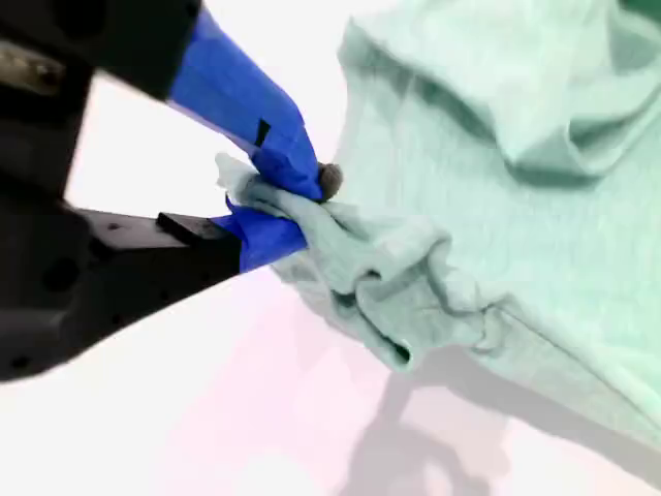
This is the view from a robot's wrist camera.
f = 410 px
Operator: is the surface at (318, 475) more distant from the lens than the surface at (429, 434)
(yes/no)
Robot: yes
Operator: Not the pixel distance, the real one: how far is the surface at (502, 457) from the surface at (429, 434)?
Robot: 2.2 centimeters
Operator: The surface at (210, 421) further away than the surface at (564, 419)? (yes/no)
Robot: yes
